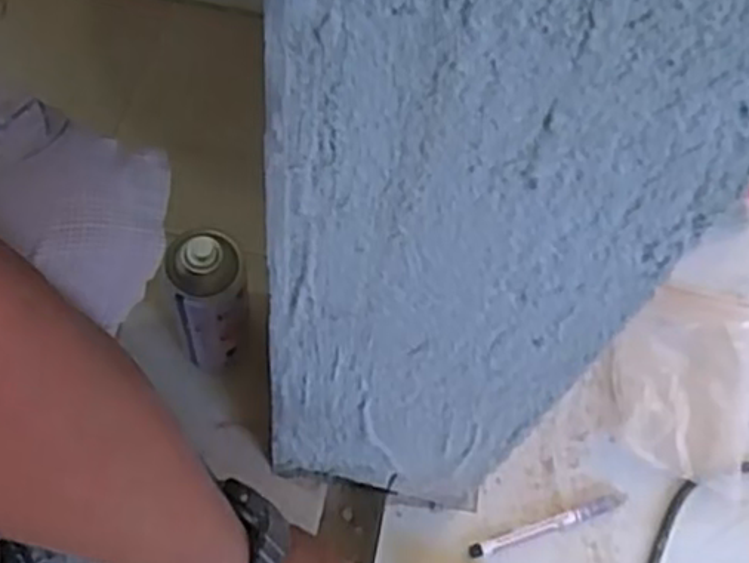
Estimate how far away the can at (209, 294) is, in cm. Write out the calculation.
Opposite edges: (184, 234), (222, 370)
Physical size ≈ 11.6 cm
Size in pixels = √((222 - 184)² + (370 - 234)²) = 141 px
Focal length ≈ 900 px
Depth = focal length × physical size / size in pixels = 900 × 11.6 / 141 = 74.0 cm
